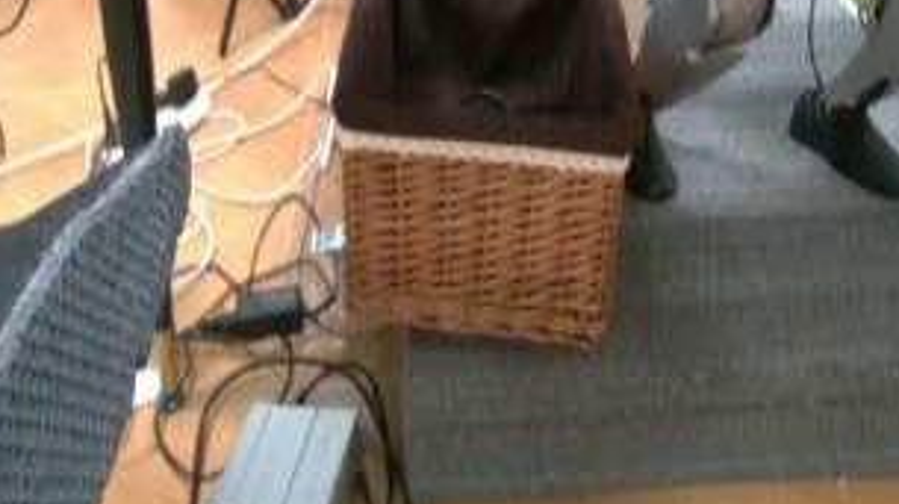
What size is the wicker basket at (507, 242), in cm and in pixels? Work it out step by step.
True span ≈ 28.6 cm
Endpoints: (348, 226), (615, 253)
Apparent span = sqrt((615 - 348)^2 + (253 - 226)^2) = 268 px
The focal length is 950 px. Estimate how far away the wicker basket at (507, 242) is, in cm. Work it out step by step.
Distance = focal length * true span / apparent span = 950 * 28.6 / 268 = 101.4 cm
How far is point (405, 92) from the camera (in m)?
1.340
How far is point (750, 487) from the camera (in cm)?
106.4
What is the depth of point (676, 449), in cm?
104.9
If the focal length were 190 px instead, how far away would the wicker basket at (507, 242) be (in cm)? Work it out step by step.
Distance = focal length * true span / apparent span = 190 * 28.6 / 268 = 20.3 cm
